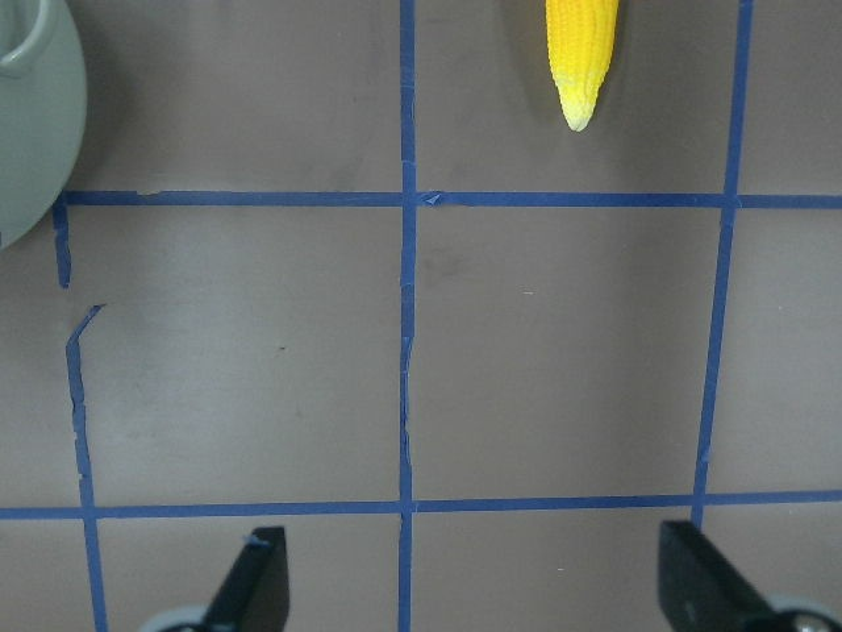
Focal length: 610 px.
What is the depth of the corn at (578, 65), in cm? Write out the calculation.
Actual size ≈ 3.7 cm
Edge pixels: (550, 65), (608, 65)
Size in the image = 608 − 550 = 58 px
Depth = focal length × actual size / size in the image = 610 × 3.7 / 58 = 38.9 cm
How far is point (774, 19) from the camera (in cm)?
42.7
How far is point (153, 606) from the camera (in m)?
0.49
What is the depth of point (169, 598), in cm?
48.8
